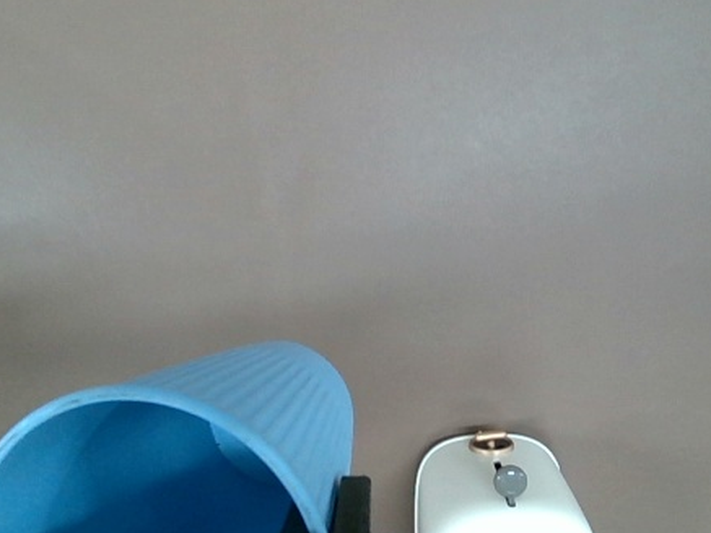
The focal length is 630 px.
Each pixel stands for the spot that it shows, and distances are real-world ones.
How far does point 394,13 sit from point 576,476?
0.463 metres

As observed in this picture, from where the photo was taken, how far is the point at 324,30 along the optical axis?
56.7cm

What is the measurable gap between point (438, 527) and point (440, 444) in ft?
0.406

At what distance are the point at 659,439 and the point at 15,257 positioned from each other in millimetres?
641

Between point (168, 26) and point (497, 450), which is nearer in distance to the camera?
point (497, 450)

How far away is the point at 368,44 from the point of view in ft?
1.854

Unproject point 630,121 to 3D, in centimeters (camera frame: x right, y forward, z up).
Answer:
(24.4, 55.2, 12.9)

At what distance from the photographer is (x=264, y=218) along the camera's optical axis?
1.940 ft

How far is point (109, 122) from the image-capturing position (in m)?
0.594

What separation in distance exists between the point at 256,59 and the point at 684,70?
37.9cm

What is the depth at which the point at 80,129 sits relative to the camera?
23.50 inches

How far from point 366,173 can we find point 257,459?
38.0cm

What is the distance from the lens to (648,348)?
0.572m

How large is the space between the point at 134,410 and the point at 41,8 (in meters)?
0.528

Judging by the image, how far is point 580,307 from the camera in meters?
0.573

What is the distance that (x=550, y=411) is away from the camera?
0.587 metres

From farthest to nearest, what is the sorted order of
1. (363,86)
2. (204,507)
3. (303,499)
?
(363,86) > (204,507) > (303,499)

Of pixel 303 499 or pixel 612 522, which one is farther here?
pixel 612 522

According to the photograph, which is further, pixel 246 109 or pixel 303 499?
pixel 246 109

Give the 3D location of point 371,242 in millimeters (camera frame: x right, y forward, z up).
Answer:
(16, 585, 22)

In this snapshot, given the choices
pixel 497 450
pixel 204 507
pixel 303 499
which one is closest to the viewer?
pixel 303 499

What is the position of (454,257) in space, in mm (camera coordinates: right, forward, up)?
(92, 579, 8)

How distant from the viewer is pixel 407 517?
611 millimetres
